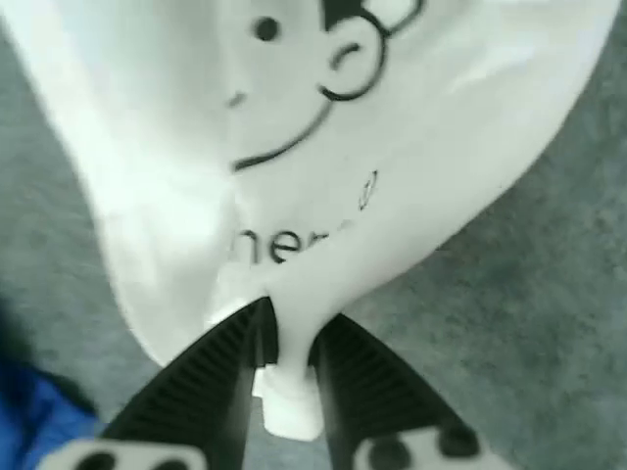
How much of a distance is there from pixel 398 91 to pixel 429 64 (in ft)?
0.043

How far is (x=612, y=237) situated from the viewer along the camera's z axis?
16.9cm

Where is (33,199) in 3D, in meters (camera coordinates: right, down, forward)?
(-0.112, -0.015, 0.179)

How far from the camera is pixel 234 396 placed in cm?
9.3

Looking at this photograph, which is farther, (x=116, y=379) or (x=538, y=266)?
(x=116, y=379)

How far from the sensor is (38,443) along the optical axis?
0.636 feet

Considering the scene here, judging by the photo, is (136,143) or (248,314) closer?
(248,314)

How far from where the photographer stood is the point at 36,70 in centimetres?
15.6

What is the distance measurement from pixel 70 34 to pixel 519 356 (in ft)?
0.695

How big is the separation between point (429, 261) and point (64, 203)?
0.148 meters

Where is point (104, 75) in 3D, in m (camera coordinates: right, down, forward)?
(-0.073, -0.056, 0.156)

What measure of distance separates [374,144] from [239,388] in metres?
0.099

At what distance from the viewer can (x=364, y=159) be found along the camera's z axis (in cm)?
16.1

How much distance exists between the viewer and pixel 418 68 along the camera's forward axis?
0.492 feet

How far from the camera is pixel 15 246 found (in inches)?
7.35

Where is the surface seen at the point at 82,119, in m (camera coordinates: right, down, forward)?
(-0.084, -0.043, 0.163)

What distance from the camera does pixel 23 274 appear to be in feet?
0.627

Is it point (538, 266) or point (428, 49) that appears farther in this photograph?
point (538, 266)

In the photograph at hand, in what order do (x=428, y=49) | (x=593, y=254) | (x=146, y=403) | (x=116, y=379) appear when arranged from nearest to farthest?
(x=146, y=403)
(x=428, y=49)
(x=593, y=254)
(x=116, y=379)

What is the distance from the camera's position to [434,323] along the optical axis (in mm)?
186

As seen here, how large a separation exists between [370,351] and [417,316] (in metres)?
0.085

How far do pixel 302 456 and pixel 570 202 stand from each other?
164 millimetres

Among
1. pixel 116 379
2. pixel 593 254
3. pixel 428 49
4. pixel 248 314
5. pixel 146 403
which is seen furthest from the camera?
pixel 116 379
